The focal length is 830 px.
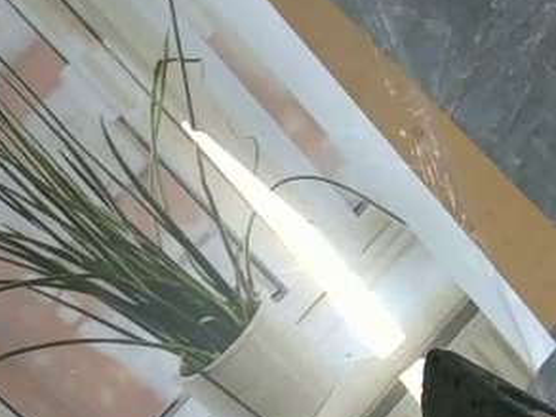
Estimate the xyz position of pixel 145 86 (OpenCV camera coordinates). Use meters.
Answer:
(-0.047, -0.043, 0.290)

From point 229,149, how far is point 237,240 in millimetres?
33

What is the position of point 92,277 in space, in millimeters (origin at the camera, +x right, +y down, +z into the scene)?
(-66, 24, 284)

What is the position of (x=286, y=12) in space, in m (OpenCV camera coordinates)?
(0.002, -0.071, 0.309)

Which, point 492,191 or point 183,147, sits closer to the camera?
point 183,147

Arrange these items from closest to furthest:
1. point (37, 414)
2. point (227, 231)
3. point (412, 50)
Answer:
1. point (37, 414)
2. point (227, 231)
3. point (412, 50)

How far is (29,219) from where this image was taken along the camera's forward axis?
0.28 m

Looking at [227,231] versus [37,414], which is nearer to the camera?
[37,414]

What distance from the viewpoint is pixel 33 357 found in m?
0.28

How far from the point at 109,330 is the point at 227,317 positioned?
0.04 metres

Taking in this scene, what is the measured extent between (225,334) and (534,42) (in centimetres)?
17.4

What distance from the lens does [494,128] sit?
0.35m

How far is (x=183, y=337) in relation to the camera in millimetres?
296

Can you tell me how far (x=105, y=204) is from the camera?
285 millimetres

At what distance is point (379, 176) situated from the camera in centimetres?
32.4

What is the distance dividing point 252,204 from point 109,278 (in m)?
0.06

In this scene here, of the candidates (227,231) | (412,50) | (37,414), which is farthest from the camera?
(412,50)

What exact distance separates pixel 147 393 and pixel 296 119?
115mm

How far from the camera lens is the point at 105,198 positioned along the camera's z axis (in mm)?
285

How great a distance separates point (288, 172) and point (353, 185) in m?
0.03

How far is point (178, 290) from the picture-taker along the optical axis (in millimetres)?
295

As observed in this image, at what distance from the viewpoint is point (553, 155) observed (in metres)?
0.36
